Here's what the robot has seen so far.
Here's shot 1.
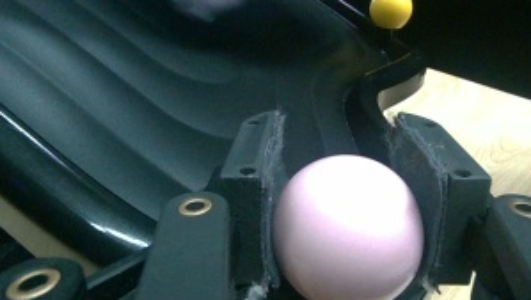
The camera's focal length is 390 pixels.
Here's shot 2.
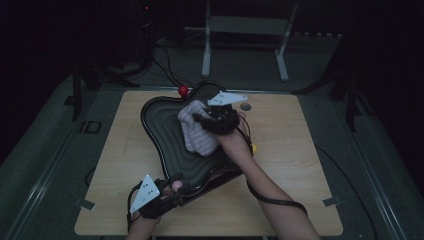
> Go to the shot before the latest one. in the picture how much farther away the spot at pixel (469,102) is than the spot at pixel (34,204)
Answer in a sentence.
The range offset of the spot at pixel (469,102) beyond the spot at pixel (34,204) is 37.0 centimetres.
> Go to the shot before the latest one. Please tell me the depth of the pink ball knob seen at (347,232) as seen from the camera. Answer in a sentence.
Relative to the camera, the pink ball knob seen at (347,232) sits at a depth of 7.4 centimetres.
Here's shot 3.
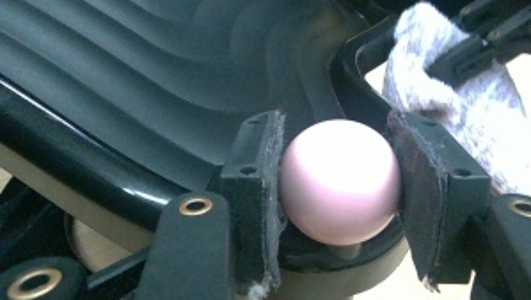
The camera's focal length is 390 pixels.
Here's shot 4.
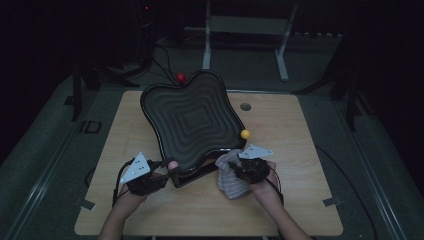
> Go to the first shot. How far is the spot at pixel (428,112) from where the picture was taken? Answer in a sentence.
Seen from the camera, the spot at pixel (428,112) lies at a depth of 43.1 centimetres.
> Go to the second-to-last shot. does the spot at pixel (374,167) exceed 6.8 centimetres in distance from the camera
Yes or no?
yes
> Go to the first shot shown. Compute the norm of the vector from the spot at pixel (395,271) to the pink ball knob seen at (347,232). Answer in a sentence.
The distance separating the spot at pixel (395,271) and the pink ball knob seen at (347,232) is roughly 1.2 centimetres.
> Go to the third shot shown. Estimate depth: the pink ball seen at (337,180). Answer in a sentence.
Measured from the camera, the pink ball seen at (337,180) is 8.8 centimetres away.
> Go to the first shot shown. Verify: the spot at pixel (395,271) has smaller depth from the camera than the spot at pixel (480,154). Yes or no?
yes
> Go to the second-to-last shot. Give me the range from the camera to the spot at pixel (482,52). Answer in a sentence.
The camera depth at the spot at pixel (482,52) is 21.3 centimetres.
